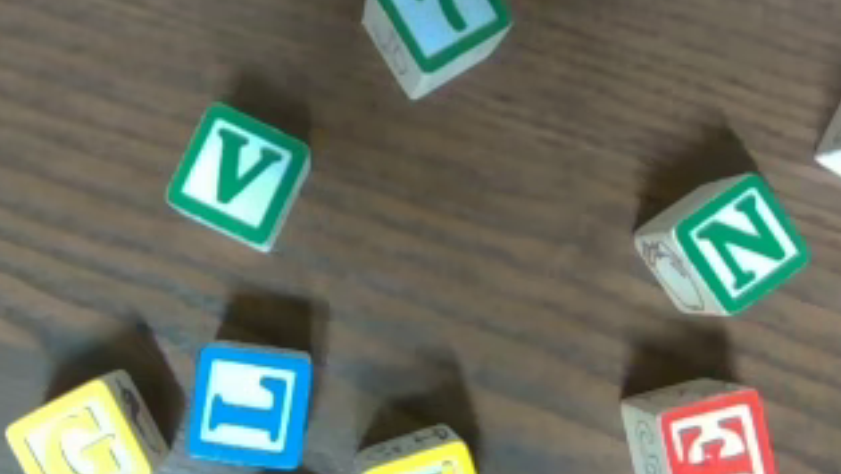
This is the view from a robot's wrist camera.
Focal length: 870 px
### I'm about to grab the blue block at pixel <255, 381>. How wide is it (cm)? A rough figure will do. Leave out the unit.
3

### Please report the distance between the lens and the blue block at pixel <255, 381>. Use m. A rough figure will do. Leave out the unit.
0.23

